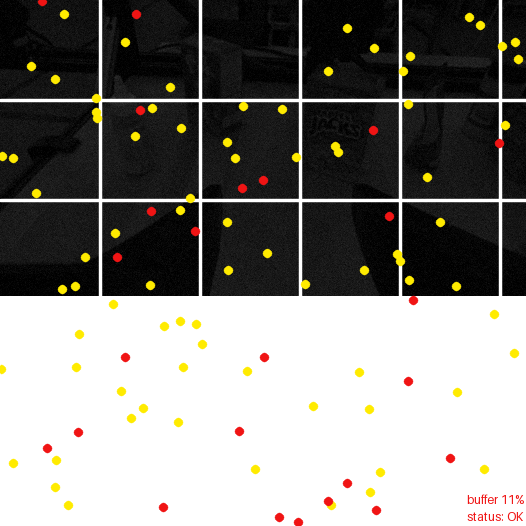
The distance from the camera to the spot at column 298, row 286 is 28 centimetres.
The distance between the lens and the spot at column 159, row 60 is 65 centimetres.
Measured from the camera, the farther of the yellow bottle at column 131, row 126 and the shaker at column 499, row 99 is the shaker.
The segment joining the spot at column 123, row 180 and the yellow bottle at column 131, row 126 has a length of 7 centimetres.
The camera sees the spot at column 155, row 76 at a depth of 61 centimetres.
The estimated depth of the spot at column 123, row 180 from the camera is 38 centimetres.
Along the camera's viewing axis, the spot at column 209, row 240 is 9 centimetres out.
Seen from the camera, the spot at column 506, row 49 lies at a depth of 315 centimetres.
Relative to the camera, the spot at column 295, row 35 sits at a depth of 209 centimetres.
